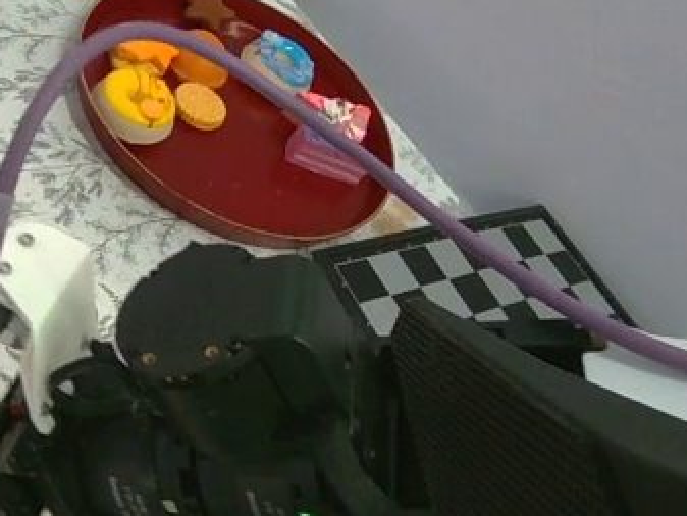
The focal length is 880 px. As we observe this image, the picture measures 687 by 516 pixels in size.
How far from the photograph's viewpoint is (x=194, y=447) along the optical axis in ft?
1.01

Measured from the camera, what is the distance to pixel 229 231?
2.189 feet

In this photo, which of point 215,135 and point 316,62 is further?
point 316,62

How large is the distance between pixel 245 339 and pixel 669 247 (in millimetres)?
664

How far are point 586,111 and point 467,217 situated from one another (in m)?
0.14

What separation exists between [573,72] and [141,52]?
1.315ft

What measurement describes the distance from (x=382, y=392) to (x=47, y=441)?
0.13 metres

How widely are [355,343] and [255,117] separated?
0.49 meters

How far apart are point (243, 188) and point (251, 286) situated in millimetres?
440

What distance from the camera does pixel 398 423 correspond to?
0.33 metres

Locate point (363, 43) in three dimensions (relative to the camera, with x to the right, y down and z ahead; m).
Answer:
(0.020, -0.236, 0.980)

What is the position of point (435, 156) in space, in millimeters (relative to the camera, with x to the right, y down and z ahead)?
(92, -109, 969)

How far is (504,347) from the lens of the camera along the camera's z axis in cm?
12.5

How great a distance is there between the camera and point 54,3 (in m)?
0.73

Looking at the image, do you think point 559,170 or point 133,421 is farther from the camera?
point 559,170

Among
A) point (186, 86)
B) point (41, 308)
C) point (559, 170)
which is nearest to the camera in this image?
point (41, 308)

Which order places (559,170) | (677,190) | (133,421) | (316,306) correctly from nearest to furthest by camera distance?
(316,306) → (133,421) → (677,190) → (559,170)

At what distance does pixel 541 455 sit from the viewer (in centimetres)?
10.3

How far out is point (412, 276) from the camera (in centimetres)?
73.8

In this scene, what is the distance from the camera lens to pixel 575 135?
873 millimetres

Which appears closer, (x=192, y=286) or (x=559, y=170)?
(x=192, y=286)

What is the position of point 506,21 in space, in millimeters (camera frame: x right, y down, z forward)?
(152, -228, 879)

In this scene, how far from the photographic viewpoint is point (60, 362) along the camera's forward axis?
0.34 m
